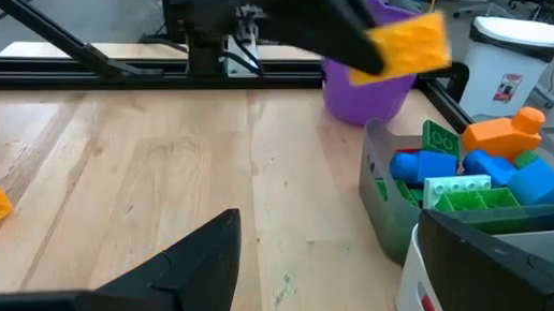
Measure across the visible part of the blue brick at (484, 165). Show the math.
Real span ≈ 4.7 cm
Edge pixels: (465, 156), (510, 178)
Span in pixels = √((510 - 465)² + (178 - 156)²) = 50 px
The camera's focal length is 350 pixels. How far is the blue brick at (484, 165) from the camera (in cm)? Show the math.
Depth = focal length · real span / span in pixels = 350 · 4.7 / 50 = 32.9 cm
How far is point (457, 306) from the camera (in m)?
0.09
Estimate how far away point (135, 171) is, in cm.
39.0
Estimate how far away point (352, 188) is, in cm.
39.3
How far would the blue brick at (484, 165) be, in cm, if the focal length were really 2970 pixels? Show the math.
Depth = focal length · real span / span in pixels = 2970 · 4.7 / 50 = 279.2 cm
